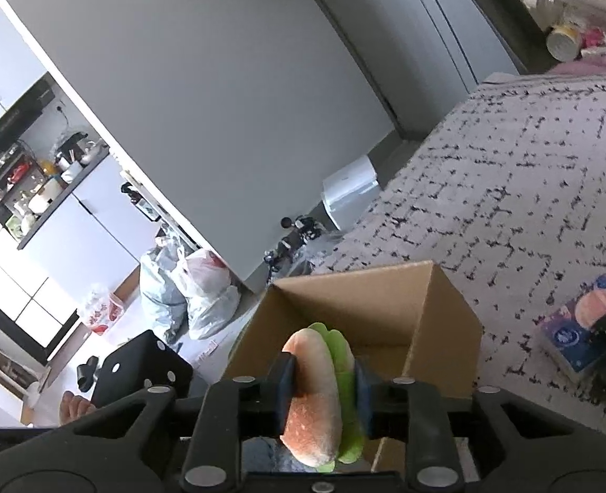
Q1. distance from the bed cover located at x=576, y=173 to the point at x=30, y=370?
A1. About 320.6 cm.

Q2. Determine whether the bed cover located at x=576, y=173 is positioned at a distance of less than 44 cm from the camera.
A2. Yes.

Q3. How far does the point at x=110, y=65 sit from the point at x=260, y=367?
A3. Somewhere around 114.1 cm.

